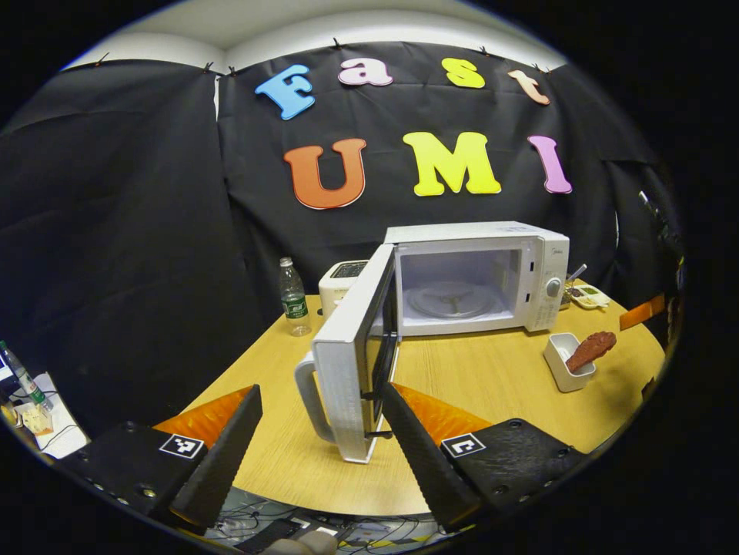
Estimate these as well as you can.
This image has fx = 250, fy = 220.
pixel (299, 175) z-depth (millimeters): 788
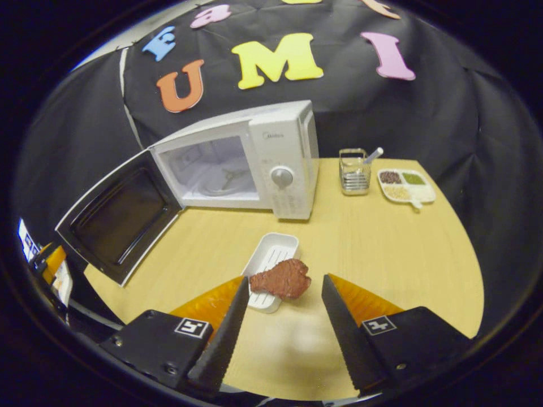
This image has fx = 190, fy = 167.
the desk at (383, 249) z-depth (millimeters): 291
